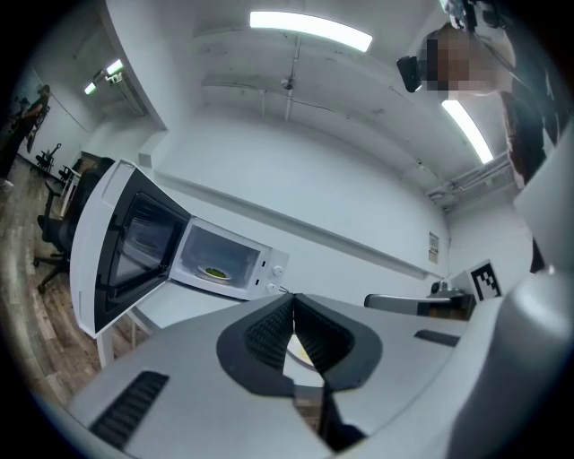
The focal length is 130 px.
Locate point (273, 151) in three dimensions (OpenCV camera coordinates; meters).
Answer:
(-0.207, -1.100, 1.763)

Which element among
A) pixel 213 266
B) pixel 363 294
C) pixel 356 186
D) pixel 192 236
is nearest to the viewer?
pixel 192 236

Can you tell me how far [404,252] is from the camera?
5.554ft

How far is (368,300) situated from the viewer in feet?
0.476

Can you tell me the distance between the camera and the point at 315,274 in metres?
1.576

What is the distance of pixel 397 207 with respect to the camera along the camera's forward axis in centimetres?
183.8

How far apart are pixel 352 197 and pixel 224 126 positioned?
2297 mm

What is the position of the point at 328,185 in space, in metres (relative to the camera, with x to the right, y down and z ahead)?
(0.546, -0.600, 1.749)

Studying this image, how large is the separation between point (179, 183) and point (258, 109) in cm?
179.3

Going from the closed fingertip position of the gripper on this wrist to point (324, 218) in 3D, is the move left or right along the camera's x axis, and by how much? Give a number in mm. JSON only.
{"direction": "right", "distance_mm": 436}

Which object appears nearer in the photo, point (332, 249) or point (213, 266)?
point (213, 266)

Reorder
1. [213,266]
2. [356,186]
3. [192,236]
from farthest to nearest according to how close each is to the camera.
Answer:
[356,186] → [213,266] → [192,236]

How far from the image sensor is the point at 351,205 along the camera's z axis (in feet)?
5.662

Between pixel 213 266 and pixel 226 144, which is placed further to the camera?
pixel 226 144

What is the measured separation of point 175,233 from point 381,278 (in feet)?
7.292

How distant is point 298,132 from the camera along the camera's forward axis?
190.1 cm

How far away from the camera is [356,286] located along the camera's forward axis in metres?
1.584

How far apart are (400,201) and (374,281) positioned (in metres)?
1.405

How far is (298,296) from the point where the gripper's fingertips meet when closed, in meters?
0.007

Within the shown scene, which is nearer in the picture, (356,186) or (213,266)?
(213,266)

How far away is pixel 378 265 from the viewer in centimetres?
167.7

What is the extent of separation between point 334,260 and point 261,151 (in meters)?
1.784

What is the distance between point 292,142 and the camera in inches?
72.45

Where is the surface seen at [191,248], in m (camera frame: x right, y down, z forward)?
(-0.509, 0.104, 0.616)

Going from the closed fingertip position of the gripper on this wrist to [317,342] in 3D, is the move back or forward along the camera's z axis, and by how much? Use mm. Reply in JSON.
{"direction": "back", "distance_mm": 32}

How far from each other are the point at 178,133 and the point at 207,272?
2.644m

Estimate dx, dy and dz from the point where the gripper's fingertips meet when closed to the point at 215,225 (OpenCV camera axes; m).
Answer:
(-0.273, -0.067, 0.346)
